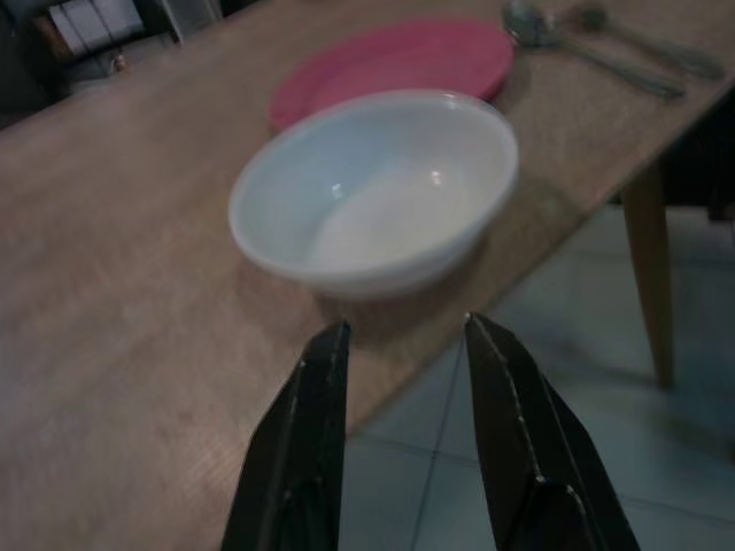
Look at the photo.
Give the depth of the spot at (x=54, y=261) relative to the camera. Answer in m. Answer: It's about 0.36 m away.
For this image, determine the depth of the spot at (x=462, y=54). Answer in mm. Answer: Maybe 399 mm.
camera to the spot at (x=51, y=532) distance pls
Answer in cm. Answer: Maybe 20 cm.
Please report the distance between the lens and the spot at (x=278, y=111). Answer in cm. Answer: I'd say 41 cm.
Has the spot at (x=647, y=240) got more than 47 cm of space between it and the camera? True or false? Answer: True
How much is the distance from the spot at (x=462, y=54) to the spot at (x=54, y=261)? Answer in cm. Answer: About 37 cm, straight-line.
